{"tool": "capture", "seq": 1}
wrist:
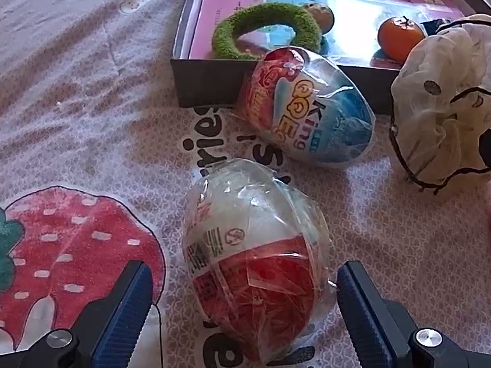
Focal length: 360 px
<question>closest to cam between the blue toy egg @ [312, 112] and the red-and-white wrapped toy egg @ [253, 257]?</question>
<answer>The red-and-white wrapped toy egg</answer>
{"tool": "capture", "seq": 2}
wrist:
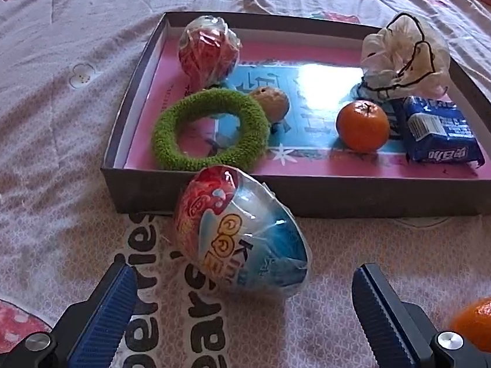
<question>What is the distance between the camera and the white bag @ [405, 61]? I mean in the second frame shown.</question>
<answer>0.298 m</answer>
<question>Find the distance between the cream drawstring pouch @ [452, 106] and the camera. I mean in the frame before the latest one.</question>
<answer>0.169 m</answer>
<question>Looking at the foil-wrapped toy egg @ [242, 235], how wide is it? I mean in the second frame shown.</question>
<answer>0.046 m</answer>
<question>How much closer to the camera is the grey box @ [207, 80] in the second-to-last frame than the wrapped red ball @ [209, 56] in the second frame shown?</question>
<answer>0.055 m</answer>
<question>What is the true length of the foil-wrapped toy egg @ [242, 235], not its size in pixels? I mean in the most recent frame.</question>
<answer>0.066 m</answer>
